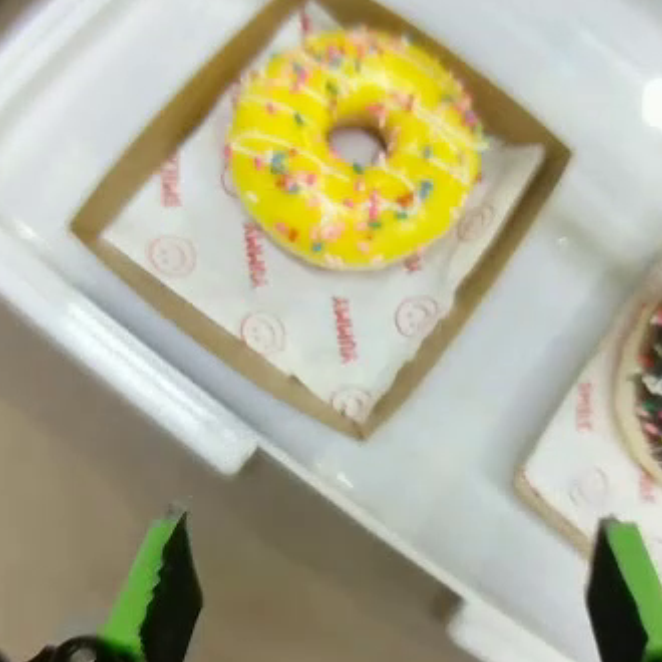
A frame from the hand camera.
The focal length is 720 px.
| true width of the cardboard box near (x=506, y=119) | 5.4 inches |
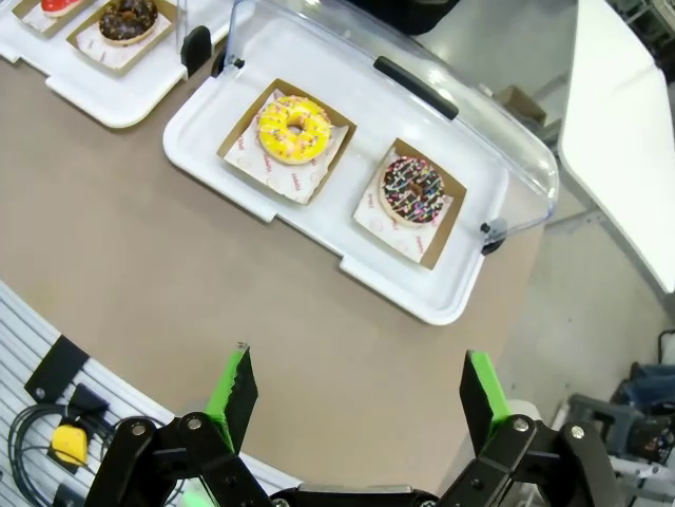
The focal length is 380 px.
| true width of the yellow sprinkled donut near (x=293, y=148) | 3.7 inches |
